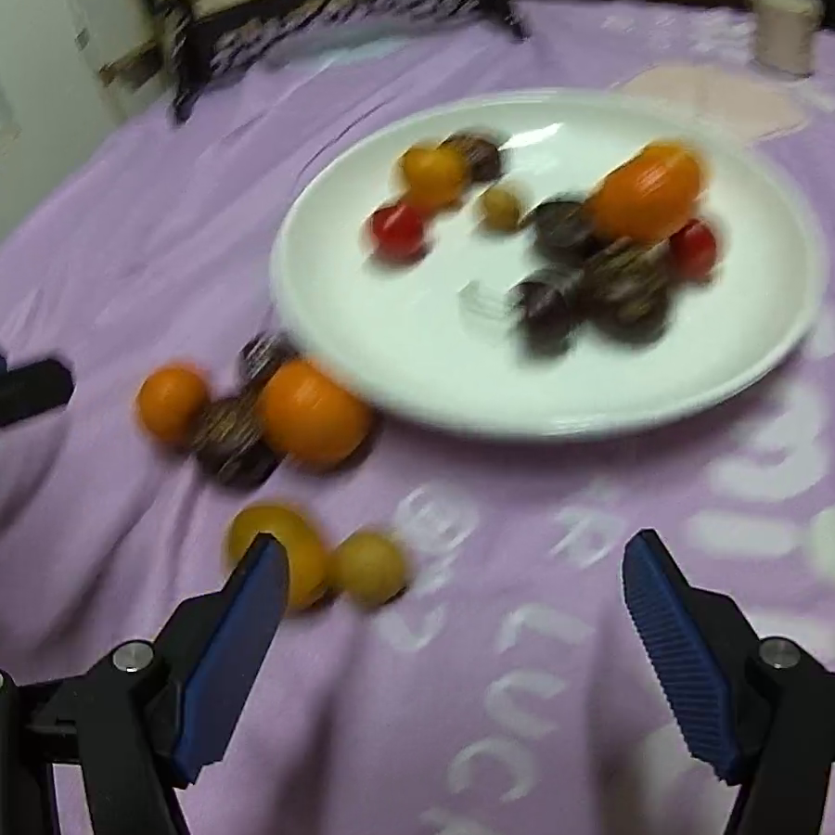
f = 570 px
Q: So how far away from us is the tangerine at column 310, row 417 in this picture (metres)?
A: It's about 0.191 metres away.
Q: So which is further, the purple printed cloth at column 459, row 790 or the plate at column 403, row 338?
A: Looks like the plate.
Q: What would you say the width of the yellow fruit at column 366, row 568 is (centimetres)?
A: Approximately 2.4 centimetres.
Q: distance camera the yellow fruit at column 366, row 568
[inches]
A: 6.6 inches or so.
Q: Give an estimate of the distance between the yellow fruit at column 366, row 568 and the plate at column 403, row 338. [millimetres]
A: Close to 108 millimetres.
